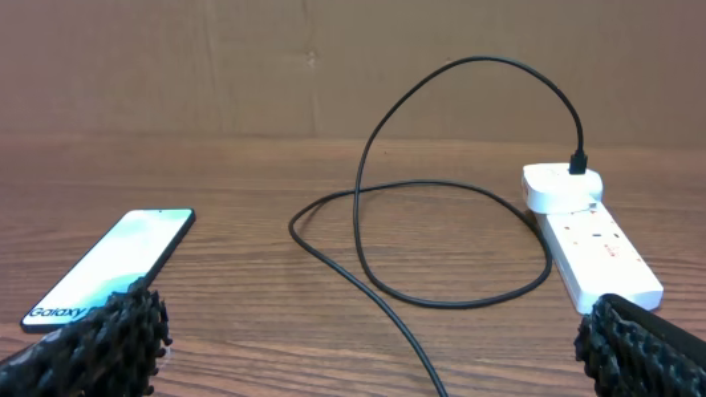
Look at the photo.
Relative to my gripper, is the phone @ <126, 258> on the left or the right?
left

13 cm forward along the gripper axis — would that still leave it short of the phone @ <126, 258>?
Yes

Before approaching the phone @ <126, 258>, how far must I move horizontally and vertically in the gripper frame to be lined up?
Left 23.4 cm / down 17.3 cm

